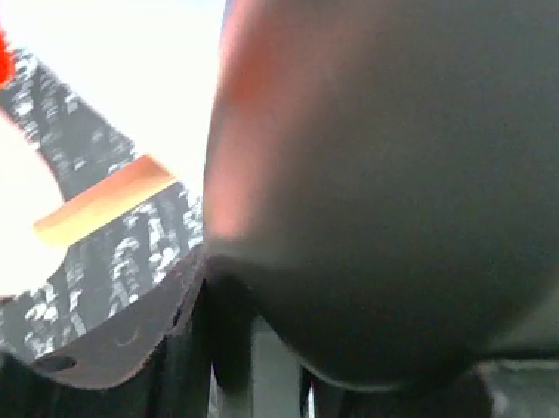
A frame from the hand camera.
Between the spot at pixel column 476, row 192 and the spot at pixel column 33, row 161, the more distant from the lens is the spot at pixel column 33, row 161.
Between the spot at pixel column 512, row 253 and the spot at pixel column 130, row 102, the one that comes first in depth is the spot at pixel column 512, row 253.
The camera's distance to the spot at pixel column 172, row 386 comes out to 3 inches.
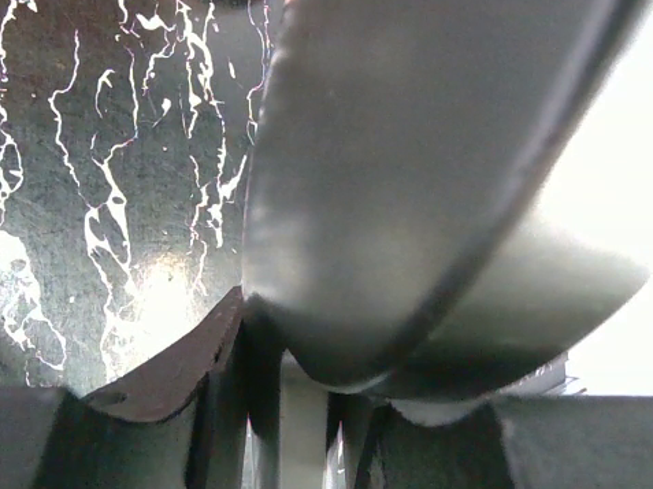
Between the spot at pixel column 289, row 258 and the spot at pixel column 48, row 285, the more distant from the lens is the spot at pixel column 48, row 285.
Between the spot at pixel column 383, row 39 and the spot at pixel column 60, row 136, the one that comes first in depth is the spot at pixel column 383, row 39.
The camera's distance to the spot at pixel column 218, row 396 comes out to 3 inches.
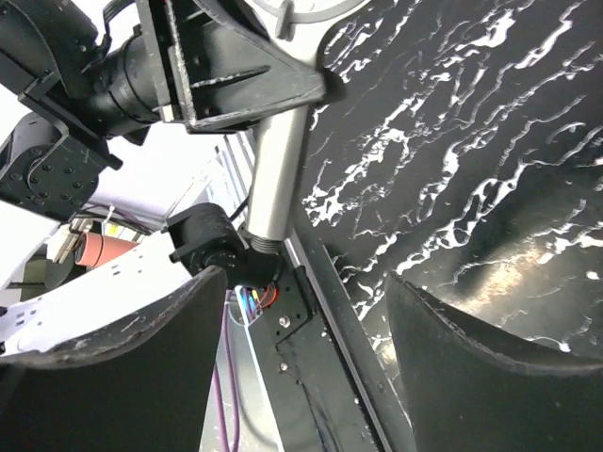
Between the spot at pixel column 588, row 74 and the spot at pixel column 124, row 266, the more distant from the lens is the spot at pixel column 124, row 266.
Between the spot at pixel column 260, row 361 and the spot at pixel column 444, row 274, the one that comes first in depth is the spot at pixel column 444, row 274.
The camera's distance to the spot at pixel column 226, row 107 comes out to 9 inches.
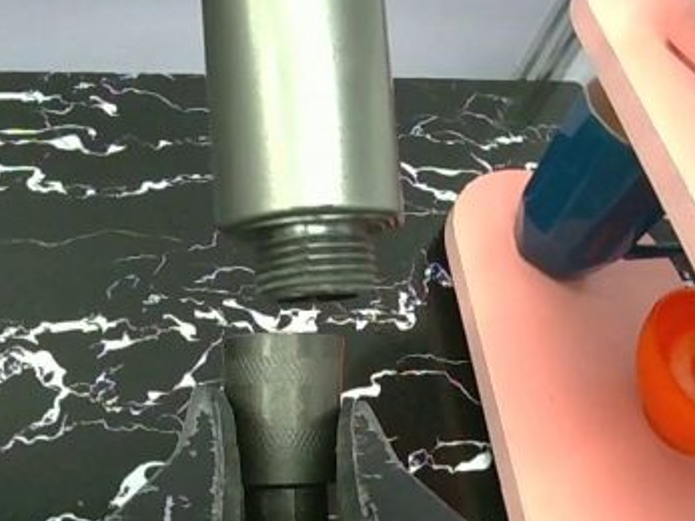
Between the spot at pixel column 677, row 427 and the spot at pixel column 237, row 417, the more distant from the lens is the spot at pixel column 677, row 427.
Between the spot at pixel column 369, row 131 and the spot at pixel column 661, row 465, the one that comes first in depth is the spot at pixel column 369, row 131.
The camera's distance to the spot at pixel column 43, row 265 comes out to 17 inches.
